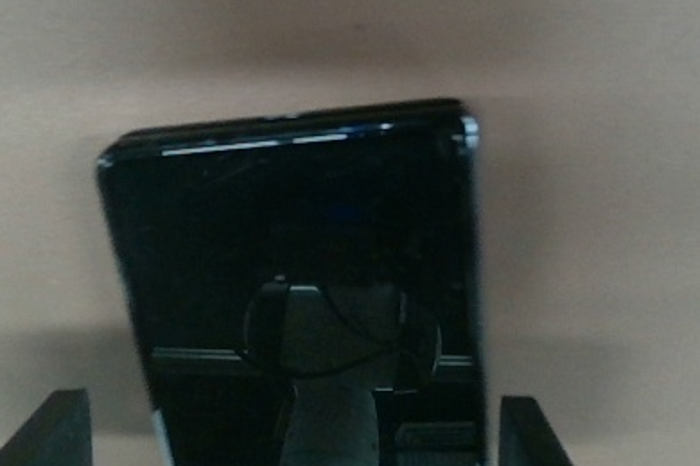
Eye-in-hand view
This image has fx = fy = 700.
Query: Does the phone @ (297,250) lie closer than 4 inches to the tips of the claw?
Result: yes
